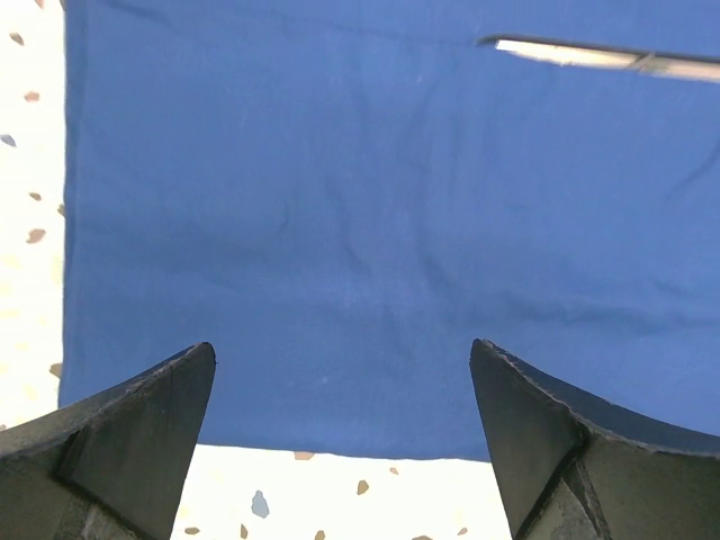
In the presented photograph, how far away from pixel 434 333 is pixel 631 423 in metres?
0.22

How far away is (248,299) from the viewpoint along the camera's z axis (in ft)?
0.95

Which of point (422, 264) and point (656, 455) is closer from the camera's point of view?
point (656, 455)

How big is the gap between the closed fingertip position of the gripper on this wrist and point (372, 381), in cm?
15.8

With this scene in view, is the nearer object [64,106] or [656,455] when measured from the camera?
[656,455]

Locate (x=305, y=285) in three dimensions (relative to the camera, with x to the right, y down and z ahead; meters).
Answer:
(-0.041, 0.008, 0.291)

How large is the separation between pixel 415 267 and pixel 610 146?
6.11 inches

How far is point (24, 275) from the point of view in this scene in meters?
0.28

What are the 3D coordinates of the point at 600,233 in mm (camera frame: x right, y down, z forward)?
(160, -28, 300)

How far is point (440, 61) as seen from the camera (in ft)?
0.93

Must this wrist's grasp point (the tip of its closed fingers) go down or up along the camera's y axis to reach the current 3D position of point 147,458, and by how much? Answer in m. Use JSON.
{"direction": "down", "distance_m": 0.018}

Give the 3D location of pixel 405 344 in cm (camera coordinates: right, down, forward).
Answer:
(2.6, 4.8, 29.7)

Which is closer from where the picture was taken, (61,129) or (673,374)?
(61,129)

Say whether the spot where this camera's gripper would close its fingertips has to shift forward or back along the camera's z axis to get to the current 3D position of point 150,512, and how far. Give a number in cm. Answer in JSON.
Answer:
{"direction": "back", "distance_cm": 4.8}

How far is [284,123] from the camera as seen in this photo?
0.28 metres

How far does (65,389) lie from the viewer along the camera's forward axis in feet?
0.96

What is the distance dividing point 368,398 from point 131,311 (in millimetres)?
169

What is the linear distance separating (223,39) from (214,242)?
12.9 cm

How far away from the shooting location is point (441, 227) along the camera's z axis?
294mm

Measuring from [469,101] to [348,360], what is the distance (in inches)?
7.46

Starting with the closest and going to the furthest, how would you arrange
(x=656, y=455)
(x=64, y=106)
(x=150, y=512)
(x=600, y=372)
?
(x=656, y=455) → (x=150, y=512) → (x=64, y=106) → (x=600, y=372)

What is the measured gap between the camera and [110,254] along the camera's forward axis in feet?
0.94

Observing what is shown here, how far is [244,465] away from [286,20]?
0.30 metres

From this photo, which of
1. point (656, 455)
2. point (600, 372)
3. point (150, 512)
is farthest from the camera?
point (600, 372)

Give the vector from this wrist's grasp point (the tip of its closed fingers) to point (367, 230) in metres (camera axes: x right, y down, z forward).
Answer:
(0.008, -0.053, 0.143)

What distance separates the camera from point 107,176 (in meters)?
0.28

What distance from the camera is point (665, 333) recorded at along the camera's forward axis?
310 mm
